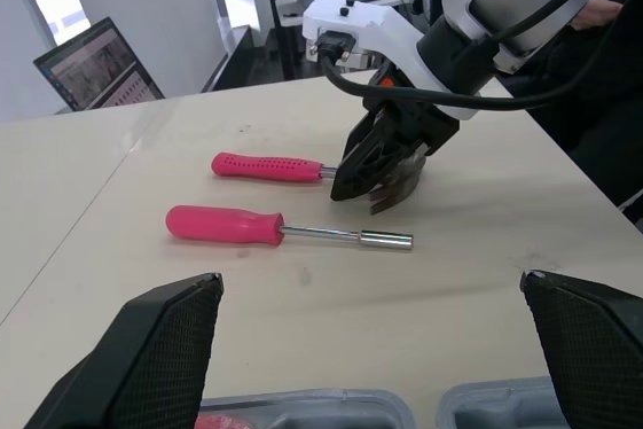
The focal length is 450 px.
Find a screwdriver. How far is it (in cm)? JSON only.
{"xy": [188, 223], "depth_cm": 31.7}
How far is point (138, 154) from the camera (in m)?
0.464
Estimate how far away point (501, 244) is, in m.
0.271
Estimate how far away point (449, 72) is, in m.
0.252
